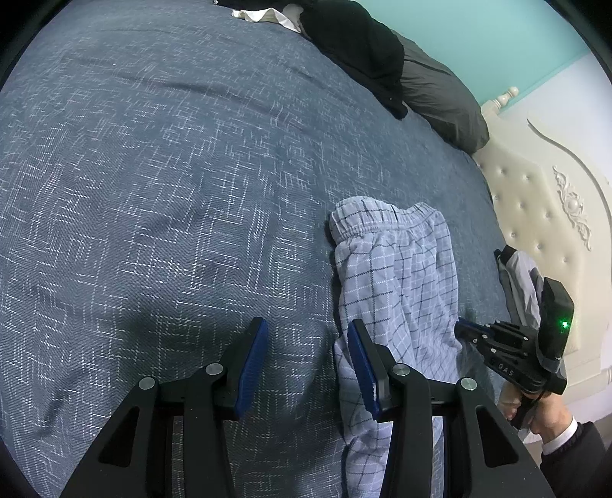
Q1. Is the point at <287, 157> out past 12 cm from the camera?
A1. Yes.

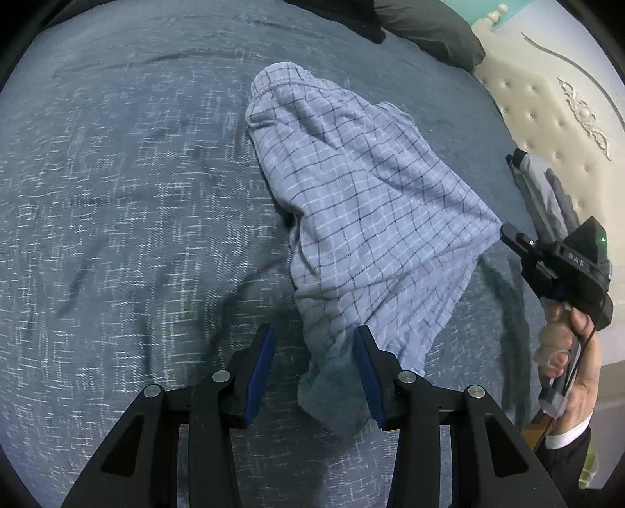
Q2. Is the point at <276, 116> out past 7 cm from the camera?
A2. Yes.

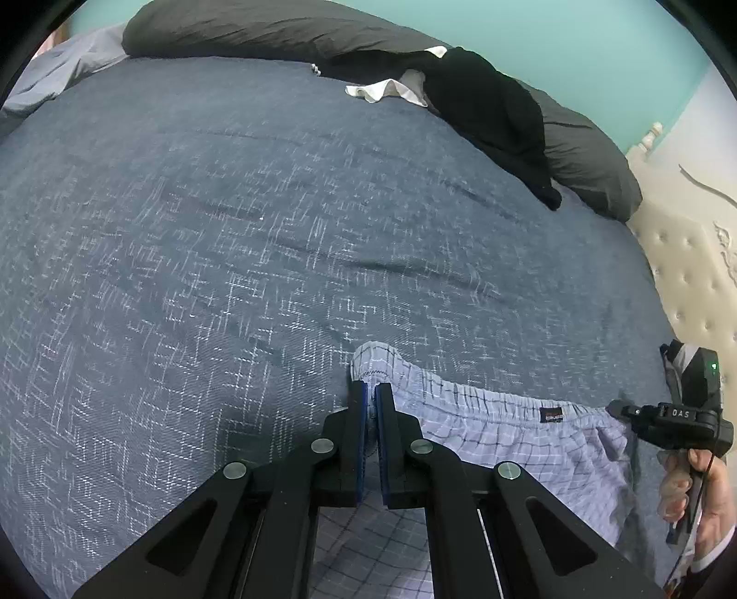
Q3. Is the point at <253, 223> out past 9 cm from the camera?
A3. Yes.

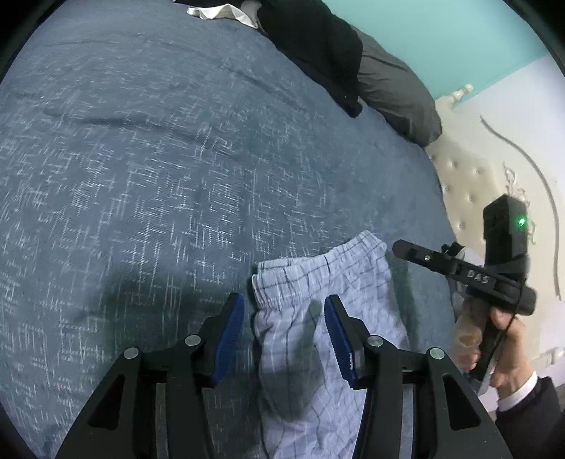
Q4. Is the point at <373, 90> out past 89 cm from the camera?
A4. No.

